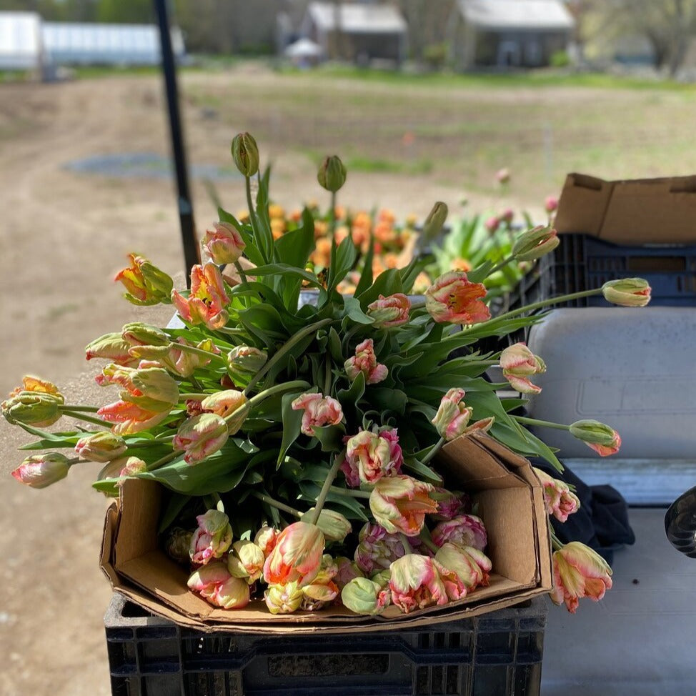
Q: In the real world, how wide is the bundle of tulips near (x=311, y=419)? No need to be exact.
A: 0.6 meters
